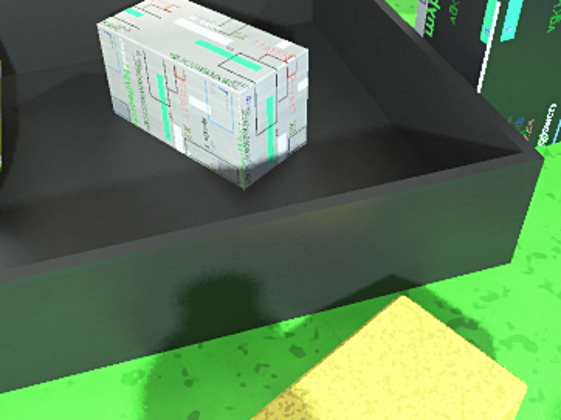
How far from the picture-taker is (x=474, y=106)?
14.26 inches

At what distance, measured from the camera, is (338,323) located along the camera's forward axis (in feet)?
1.149

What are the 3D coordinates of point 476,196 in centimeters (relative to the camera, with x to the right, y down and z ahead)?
(9.4, -0.7, 33.1)

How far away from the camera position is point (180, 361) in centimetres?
33.2

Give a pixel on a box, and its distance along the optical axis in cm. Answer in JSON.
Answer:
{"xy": [208, 86], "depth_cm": 38.3}

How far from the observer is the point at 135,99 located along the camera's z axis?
0.448 meters

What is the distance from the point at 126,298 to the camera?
0.987 ft

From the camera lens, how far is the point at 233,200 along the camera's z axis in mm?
412

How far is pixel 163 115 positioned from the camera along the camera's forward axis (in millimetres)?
435

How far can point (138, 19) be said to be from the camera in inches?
16.98
